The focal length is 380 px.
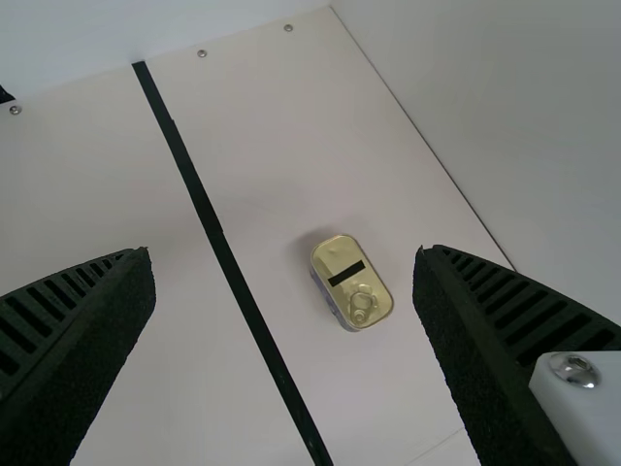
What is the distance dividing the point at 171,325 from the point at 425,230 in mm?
321

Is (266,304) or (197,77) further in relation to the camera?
(197,77)

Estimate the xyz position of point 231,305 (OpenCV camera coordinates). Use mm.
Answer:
(-89, 81, 426)

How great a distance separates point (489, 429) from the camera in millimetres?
69

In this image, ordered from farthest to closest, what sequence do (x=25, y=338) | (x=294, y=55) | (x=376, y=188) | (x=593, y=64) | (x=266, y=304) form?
(x=294, y=55) > (x=376, y=188) > (x=266, y=304) > (x=593, y=64) > (x=25, y=338)

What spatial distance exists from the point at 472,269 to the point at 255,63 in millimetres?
538

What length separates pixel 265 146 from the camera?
505 mm

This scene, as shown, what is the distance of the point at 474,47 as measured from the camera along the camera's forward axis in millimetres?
396

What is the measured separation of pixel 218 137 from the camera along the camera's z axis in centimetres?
50.4

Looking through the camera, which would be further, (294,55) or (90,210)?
(294,55)

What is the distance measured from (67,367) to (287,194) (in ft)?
1.370

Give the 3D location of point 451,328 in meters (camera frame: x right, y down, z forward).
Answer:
(0.032, 0.022, 0.088)

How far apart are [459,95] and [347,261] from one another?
0.237 m

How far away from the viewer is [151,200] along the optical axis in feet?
1.522

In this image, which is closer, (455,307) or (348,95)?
(455,307)

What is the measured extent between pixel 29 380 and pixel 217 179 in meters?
0.433

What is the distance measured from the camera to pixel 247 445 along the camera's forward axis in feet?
1.237

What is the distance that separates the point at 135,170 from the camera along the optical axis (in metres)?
0.477

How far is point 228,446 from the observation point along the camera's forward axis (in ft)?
1.231

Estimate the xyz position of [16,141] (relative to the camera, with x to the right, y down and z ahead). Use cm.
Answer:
(-37.4, -11.6, 47.9)

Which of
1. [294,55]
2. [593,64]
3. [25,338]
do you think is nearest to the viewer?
[25,338]

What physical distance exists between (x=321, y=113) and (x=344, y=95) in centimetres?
4.7

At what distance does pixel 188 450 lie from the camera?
37.1 centimetres
